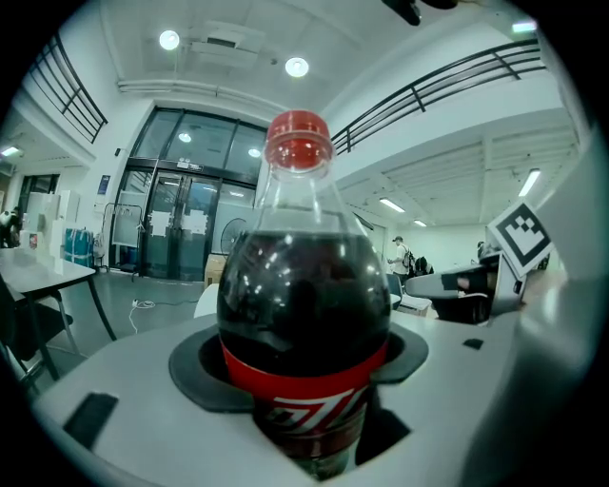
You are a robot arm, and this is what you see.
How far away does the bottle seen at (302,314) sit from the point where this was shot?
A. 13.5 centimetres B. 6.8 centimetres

B

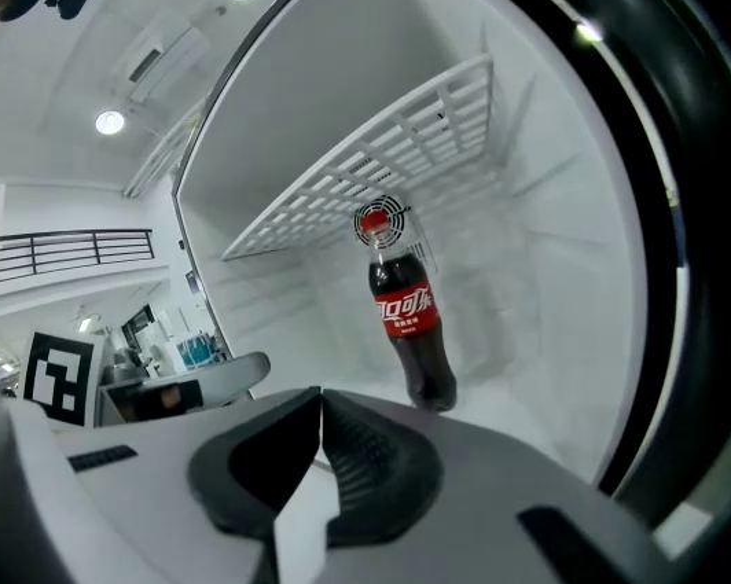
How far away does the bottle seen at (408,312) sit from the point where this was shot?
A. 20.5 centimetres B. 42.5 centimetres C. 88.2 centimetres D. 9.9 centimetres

A

